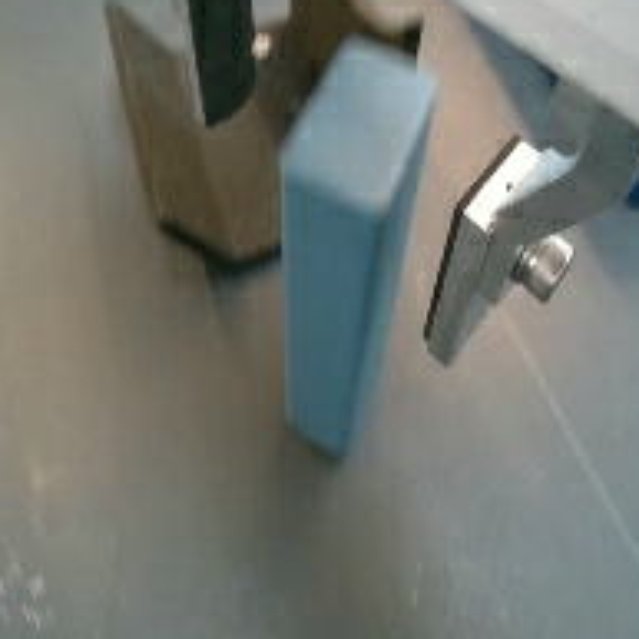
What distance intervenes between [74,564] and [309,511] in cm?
8.1

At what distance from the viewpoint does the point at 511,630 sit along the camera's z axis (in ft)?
0.56

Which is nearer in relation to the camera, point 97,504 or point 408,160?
point 408,160

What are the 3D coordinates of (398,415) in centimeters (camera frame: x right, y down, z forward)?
(3.0, 2.8, 20.1)

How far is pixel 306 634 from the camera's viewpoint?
0.17 meters

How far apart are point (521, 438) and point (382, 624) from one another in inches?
2.94

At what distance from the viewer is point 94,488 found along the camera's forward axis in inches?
7.26

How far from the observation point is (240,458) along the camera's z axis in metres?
0.19

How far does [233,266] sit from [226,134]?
58 mm

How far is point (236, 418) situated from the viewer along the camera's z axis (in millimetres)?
198

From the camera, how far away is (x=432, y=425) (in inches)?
7.85

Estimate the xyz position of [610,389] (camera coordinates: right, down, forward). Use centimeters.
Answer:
(11.6, 2.1, 20.8)

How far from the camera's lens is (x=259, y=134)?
255mm

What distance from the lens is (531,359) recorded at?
8.39 inches

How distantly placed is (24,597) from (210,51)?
14.8cm

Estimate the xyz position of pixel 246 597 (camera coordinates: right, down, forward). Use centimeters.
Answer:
(-2.4, 6.9, 17.1)

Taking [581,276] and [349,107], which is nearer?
[349,107]

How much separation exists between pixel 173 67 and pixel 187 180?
0.256 ft

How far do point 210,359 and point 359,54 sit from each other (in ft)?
0.37

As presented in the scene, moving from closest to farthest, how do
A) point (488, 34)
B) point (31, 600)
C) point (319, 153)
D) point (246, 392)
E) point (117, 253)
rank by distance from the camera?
point (319, 153) < point (31, 600) < point (246, 392) < point (117, 253) < point (488, 34)

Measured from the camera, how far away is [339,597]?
17.2 cm

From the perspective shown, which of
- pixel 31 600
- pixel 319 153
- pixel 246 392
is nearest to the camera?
pixel 319 153

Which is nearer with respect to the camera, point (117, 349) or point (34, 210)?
point (117, 349)
